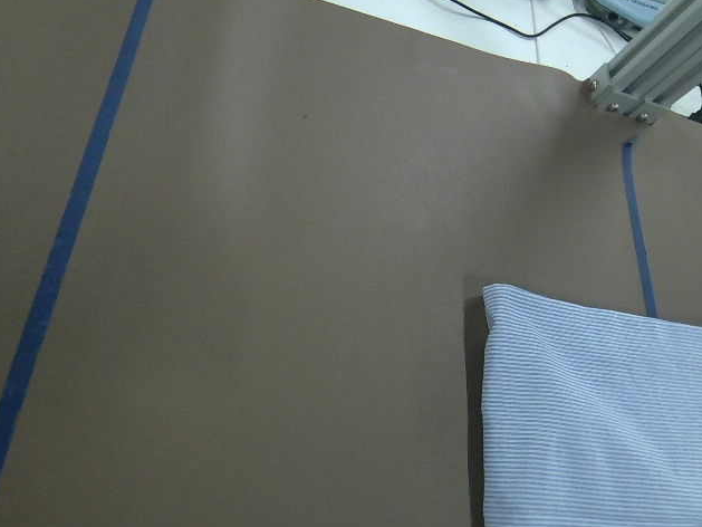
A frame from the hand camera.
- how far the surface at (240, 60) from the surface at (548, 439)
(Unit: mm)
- 318mm
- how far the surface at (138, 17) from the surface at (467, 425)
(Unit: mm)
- 340mm
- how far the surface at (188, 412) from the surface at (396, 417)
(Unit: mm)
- 114mm
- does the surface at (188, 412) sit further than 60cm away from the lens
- No
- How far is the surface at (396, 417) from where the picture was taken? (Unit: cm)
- 29.6cm
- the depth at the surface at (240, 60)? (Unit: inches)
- 14.2in
